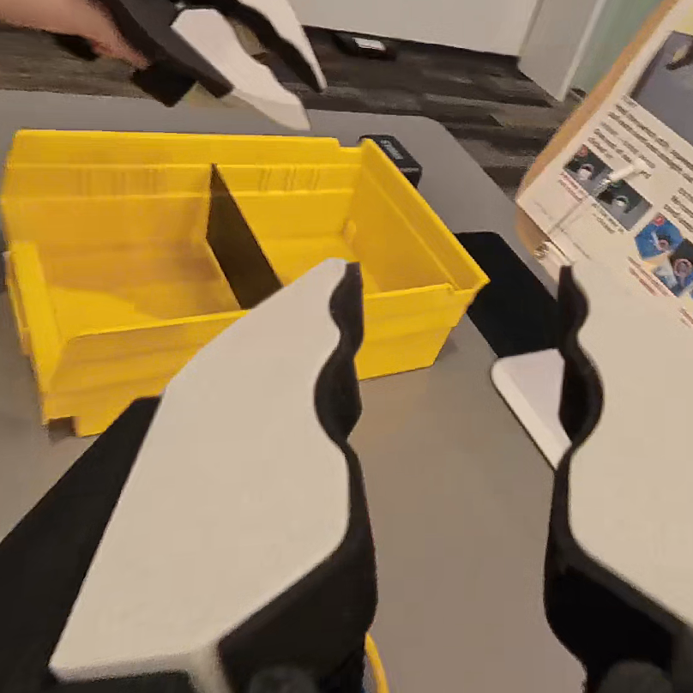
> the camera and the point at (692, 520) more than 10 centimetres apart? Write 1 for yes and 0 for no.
0
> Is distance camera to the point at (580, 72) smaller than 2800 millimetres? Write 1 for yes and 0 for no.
0
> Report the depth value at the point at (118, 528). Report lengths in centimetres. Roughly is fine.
8 centimetres
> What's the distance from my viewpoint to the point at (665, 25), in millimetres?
441 millimetres
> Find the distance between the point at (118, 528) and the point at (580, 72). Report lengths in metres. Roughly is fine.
4.03 metres
